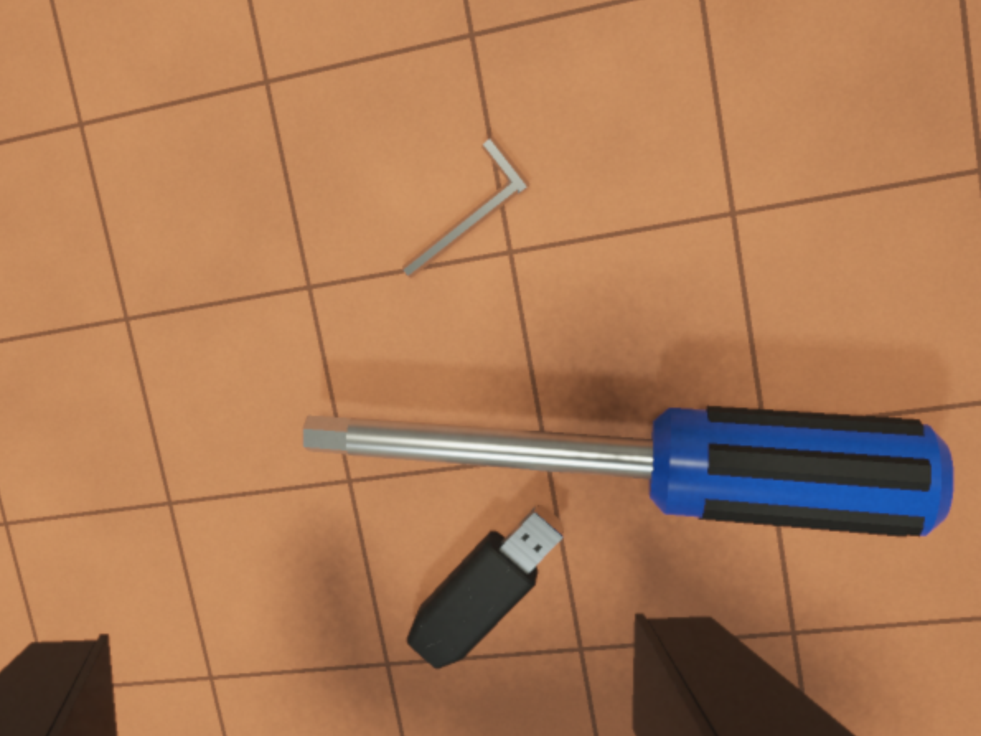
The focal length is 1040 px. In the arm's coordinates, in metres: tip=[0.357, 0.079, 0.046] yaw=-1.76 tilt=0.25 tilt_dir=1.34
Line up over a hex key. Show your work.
Hex key: at (475, 213)
Where the gripper would land: (481, 444)
Error right in the picture ~ -0.002 m
Error up in the picture ~ 0.046 m
Picture right, in the arm's axes = (cos(yaw), sin(yaw)) = (cos(-1.76), sin(-1.76)) = (-0.188, -0.982)
Picture up, in the arm's axes = (-sin(yaw), cos(yaw)) = (0.982, -0.188)
Move = error right * picture right + error up * picture up = -0.002 * (-0.188, -0.982) + 0.046 * (0.982, -0.188) = (0.046, -0.007) m
Target = tip + move = (0.357, 0.079) + (0.046, -0.007) = (0.403, 0.072) m
Length of the move = sqrt(0.046**2 + (-0.007)**2) = 0.047 m
Already lined up (within 0.02 m)? 0.047 >= 0.02, so no
